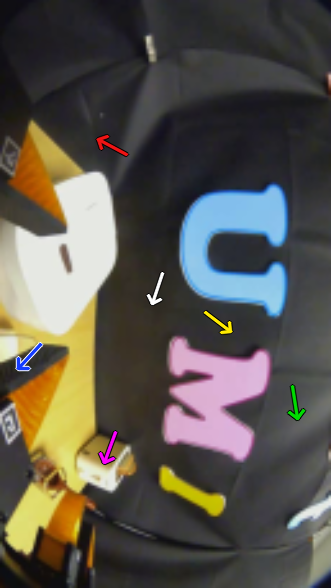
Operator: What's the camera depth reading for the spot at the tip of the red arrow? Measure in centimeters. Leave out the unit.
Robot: 67.0
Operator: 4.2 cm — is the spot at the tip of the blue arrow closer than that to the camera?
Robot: no
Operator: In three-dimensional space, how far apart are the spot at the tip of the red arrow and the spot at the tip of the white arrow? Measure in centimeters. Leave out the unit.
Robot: 63.0
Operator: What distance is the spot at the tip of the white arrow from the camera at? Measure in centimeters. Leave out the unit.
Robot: 64.6
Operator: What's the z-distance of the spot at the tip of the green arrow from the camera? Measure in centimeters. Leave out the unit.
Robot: 47.3
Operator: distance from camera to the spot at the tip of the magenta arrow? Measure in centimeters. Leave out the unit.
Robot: 59.8
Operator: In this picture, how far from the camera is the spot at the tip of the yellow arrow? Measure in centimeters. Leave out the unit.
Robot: 55.5
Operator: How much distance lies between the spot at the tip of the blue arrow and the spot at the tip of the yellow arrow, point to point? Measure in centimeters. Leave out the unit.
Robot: 54.1
